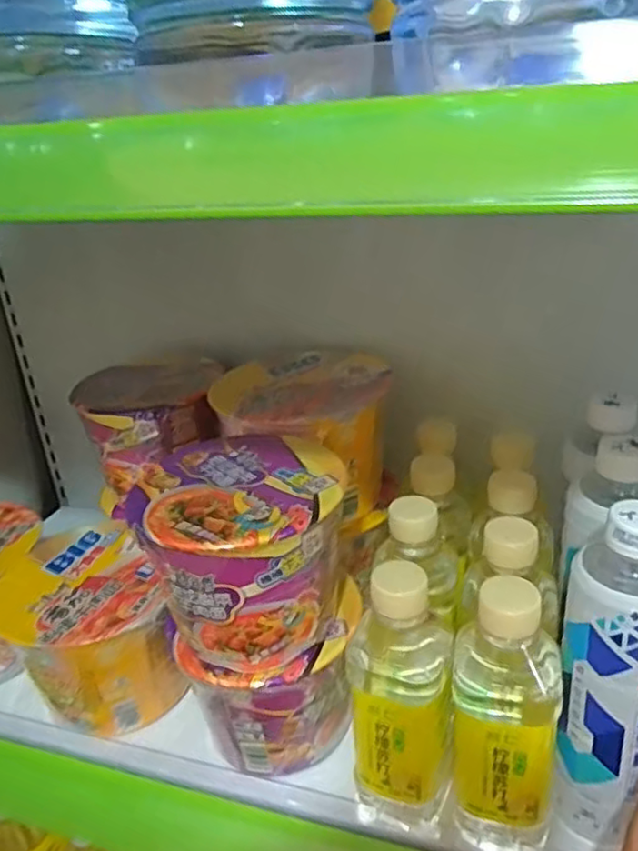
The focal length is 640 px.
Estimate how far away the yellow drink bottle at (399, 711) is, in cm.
39.2
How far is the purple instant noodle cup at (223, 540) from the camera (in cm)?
42.0
